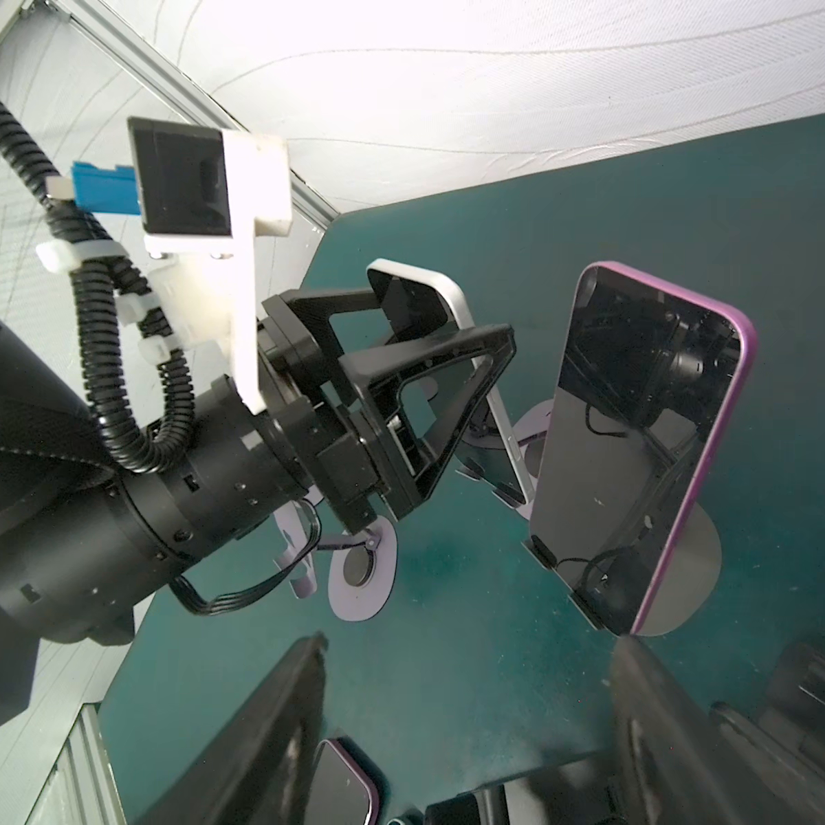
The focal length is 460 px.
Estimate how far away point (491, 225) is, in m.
0.49
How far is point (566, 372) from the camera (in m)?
0.20
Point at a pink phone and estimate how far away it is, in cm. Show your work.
Position in the image: (639, 442)
Edges: (609, 631), (668, 282)
Apparent size = sqrt((668 - 609)**2 + (631 - 282)**2) = 354 px
Physical size ~ 14.7 cm
Depth = focal length * physical size / apparent size = 460 * 14.7 / 354 = 19.1 cm
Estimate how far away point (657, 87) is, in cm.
35.8
